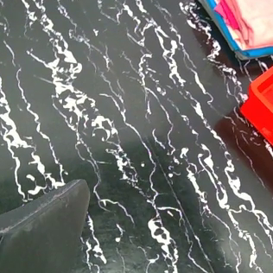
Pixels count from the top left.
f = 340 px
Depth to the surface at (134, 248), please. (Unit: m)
Estimated at 0.479 m.

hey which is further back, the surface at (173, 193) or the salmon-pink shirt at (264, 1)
Probably the salmon-pink shirt at (264, 1).

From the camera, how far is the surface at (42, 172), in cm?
Looks like 50.3 cm.

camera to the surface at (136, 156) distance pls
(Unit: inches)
I'd estimate 21.8 in.

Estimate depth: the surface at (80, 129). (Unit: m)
Around 0.552 m.

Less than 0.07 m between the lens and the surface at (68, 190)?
no

